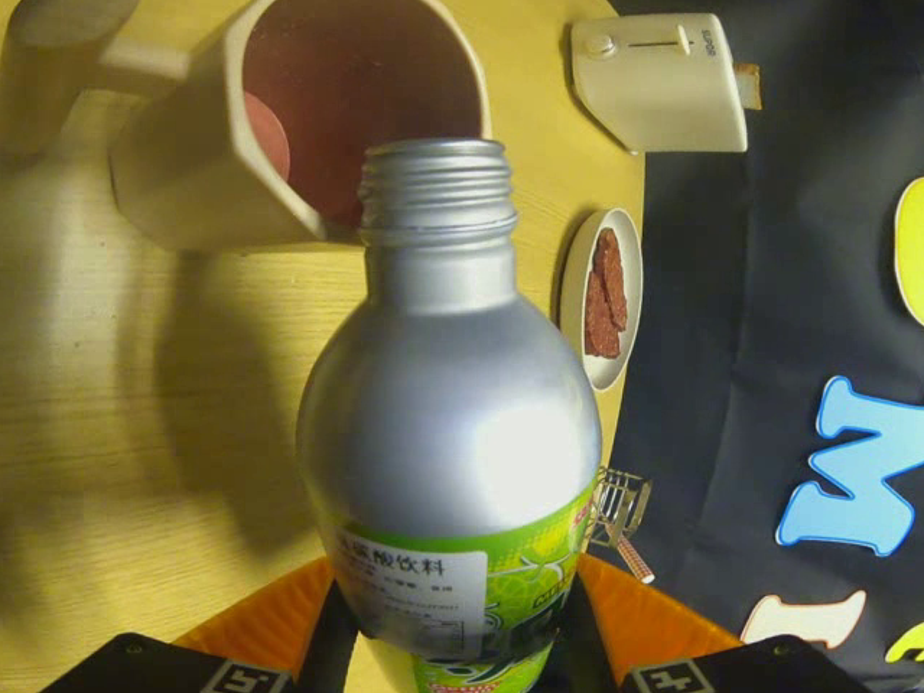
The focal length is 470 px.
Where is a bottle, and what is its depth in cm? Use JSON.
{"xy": [448, 412], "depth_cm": 7.5}
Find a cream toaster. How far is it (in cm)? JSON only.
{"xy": [664, 83], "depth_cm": 34.6}
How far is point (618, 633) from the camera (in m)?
0.092
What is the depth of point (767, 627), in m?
0.610
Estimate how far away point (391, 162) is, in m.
0.072
